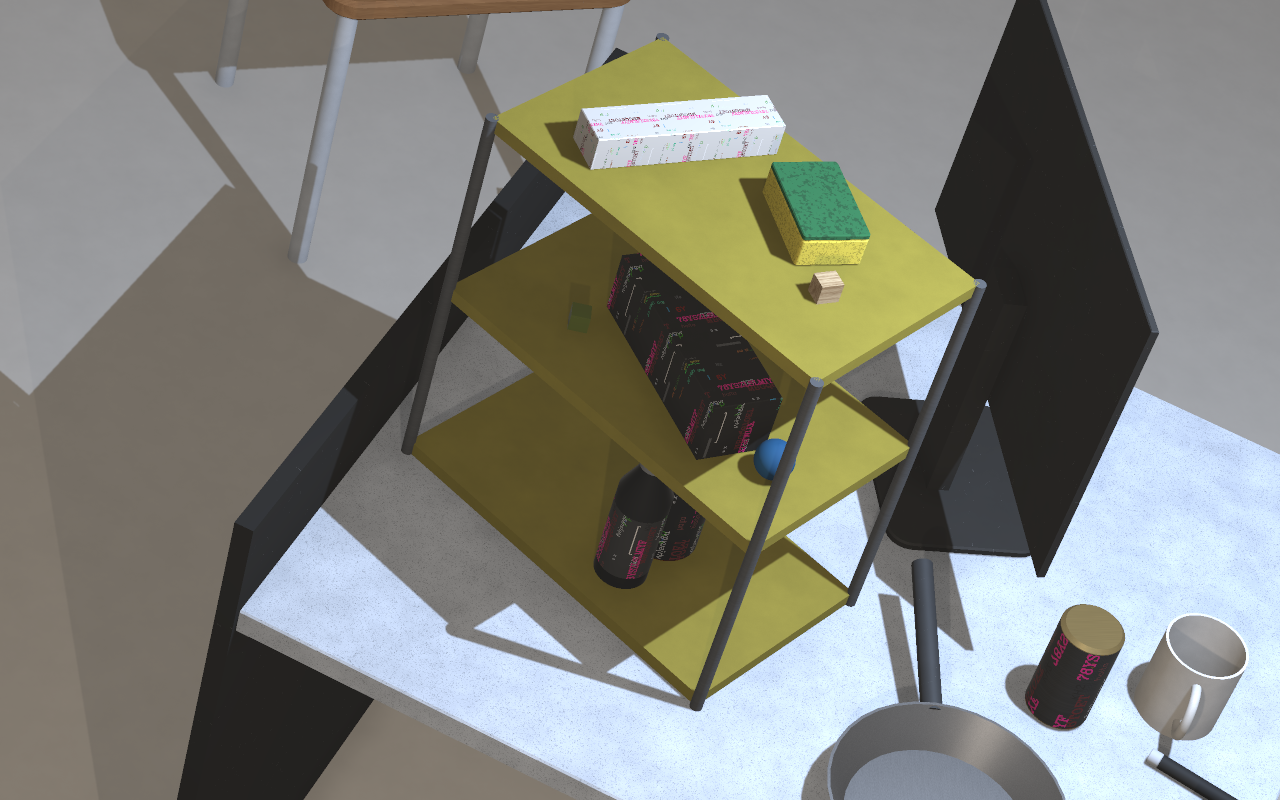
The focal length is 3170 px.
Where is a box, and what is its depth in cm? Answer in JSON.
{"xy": [678, 131], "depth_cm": 292.5}
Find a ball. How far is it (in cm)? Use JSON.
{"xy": [769, 457], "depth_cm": 296.2}
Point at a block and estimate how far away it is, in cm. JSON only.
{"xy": [826, 287], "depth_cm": 283.9}
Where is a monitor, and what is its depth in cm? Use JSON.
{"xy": [1029, 321], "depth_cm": 317.6}
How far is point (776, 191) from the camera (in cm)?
291.4
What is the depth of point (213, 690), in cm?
309.7
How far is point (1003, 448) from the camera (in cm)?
321.9
